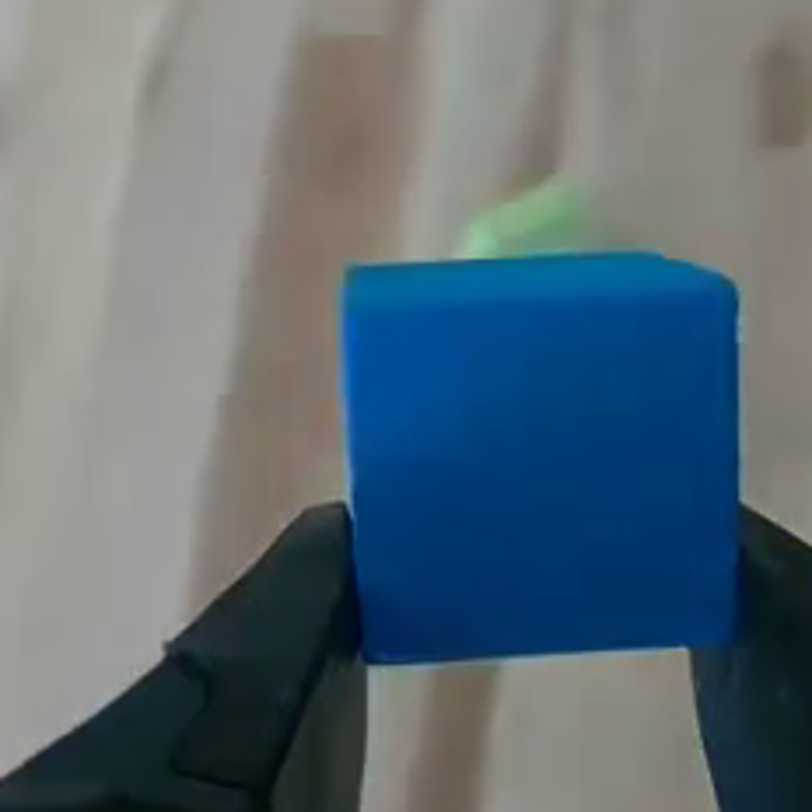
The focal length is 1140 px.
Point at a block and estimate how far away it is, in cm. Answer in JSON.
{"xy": [540, 369], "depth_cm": 8.7}
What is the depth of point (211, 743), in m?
0.063
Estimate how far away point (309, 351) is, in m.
0.321
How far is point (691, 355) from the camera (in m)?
0.087
